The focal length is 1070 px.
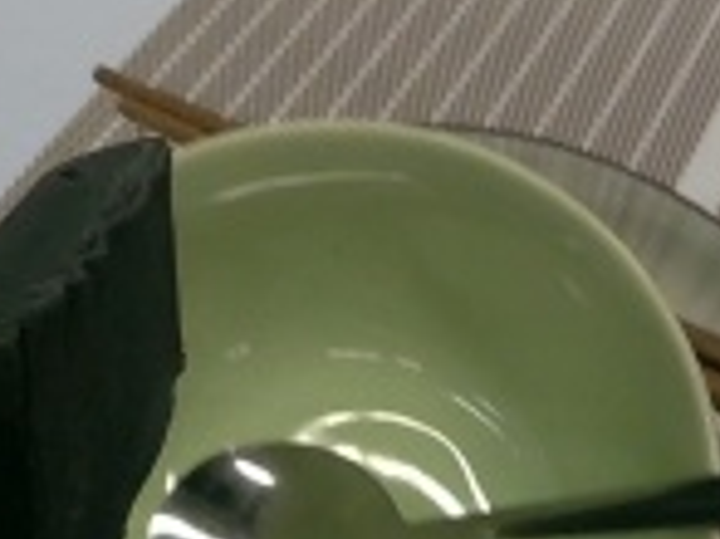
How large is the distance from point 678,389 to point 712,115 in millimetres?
131

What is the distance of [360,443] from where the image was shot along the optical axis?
0.21 m

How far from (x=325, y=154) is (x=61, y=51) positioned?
0.15 m

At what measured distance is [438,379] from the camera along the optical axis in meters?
0.21

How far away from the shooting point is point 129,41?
11.96 inches

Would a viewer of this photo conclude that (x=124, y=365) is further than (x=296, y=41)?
No

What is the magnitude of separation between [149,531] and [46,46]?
15.8 centimetres

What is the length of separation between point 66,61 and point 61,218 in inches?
9.18

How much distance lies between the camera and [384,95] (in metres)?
0.28

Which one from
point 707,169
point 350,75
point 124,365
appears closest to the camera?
point 124,365

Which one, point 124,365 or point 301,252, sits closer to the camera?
point 124,365

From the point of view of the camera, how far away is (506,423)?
0.672 feet

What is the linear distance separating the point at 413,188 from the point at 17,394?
124 mm

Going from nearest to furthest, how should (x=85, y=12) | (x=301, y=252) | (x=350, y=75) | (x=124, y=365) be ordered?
(x=124, y=365) < (x=301, y=252) < (x=350, y=75) < (x=85, y=12)

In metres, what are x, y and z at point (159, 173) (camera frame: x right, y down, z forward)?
(-0.017, -0.008, 0.091)

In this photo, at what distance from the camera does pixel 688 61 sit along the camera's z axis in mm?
275

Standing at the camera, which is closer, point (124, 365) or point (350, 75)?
point (124, 365)

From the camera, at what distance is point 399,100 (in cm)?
28.0

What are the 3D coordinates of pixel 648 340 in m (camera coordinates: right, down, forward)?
(0.044, 0.010, 0.162)

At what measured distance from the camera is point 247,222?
0.20 metres

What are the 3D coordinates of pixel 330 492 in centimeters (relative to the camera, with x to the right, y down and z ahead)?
(-0.5, 4.0, 20.1)

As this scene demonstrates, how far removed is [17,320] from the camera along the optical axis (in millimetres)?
70

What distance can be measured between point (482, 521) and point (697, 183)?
0.400 ft
